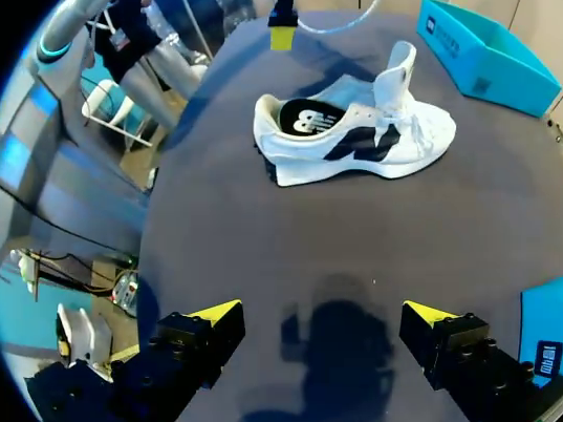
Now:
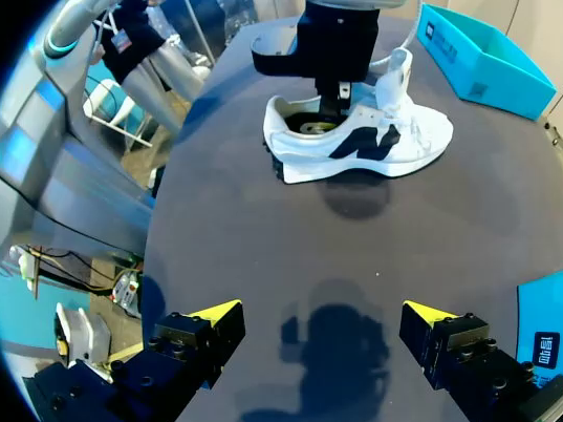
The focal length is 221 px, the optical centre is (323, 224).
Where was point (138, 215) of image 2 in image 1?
[136, 217]
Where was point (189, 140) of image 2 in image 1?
[182, 141]
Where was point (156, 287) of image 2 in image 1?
[149, 288]
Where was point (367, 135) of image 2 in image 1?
[364, 136]
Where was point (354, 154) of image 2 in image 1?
[351, 156]
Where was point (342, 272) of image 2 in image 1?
[338, 278]
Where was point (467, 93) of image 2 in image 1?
[470, 89]
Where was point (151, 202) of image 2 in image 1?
[147, 203]
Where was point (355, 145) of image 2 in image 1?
[352, 146]
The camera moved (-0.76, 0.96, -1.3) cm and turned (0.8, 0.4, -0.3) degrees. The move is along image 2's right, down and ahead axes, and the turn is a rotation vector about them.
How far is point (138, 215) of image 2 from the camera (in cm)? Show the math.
Match in image 1: (136, 217)
Lens distortion: too large to triangulate
Depth by eye ≈ 52.7 cm
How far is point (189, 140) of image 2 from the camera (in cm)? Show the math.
Match in image 1: (182, 141)
Lens distortion: too large to triangulate
Depth by eye ≈ 38.3 cm
